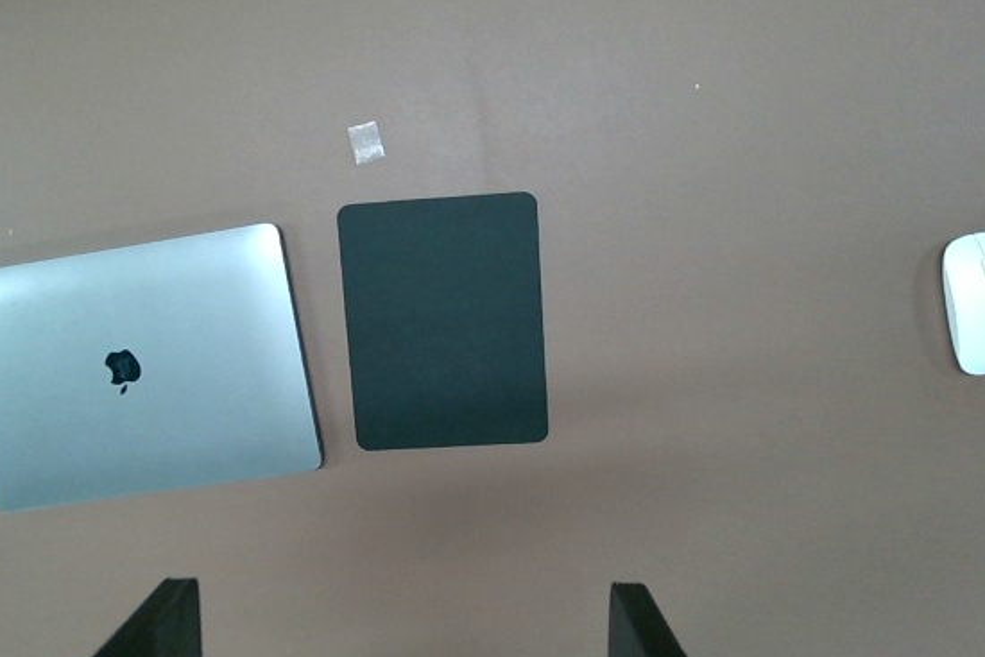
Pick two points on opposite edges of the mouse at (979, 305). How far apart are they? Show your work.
Real size: about 11.1 cm
Edges: (979, 233), (979, 375)
Size in pixels = 375 - 233 = 142 px
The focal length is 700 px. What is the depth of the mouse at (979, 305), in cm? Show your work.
Distance = focal length * real size / size in pixels = 700 * 11.1 / 142 = 54.7 cm
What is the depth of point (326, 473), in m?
0.59
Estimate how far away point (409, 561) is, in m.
0.60
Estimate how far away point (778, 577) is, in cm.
58.7
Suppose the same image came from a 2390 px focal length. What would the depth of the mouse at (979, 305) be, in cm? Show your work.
Distance = focal length * real size / size in pixels = 2390 * 11.1 / 142 = 186.8 cm
